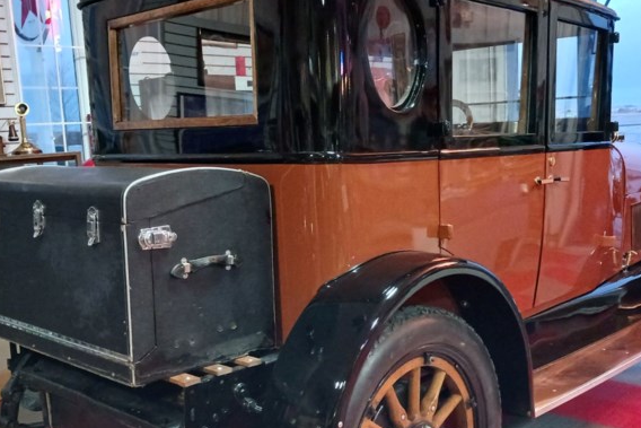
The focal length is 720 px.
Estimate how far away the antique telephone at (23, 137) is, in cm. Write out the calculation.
Edges: (15, 103), (29, 154)
True size across the line of sight ≈ 29.4 cm
Size in the image = √((29 − 15)² + (154 − 103)²) = 53 px
Distance from the camera = focal length × true size / size in the image = 720 × 29.4 / 53 = 399.4 cm
